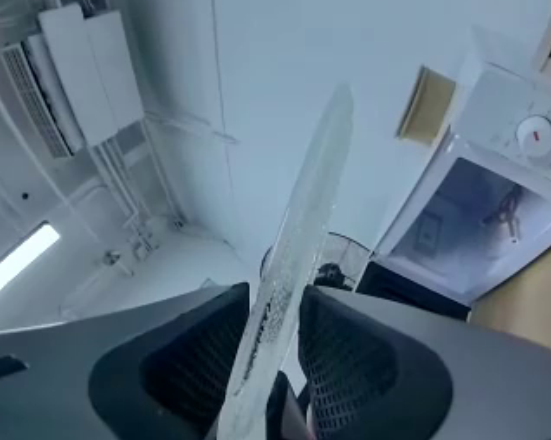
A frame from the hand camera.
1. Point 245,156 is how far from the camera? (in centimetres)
176.5 centimetres.
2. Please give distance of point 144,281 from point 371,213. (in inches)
99.8 inches.
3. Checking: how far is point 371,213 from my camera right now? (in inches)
61.1 inches.
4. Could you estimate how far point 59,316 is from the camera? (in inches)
87.4 inches.
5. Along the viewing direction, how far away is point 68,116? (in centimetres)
136.2 centimetres.
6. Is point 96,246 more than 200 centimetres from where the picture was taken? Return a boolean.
True
